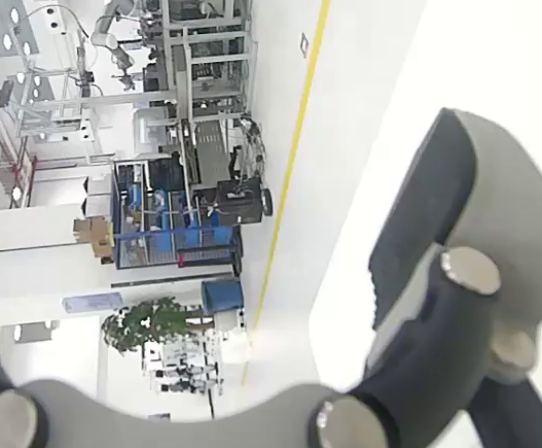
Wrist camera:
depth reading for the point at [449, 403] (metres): 0.08
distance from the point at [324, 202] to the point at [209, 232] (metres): 3.00
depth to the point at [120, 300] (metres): 5.90
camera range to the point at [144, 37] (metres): 4.04
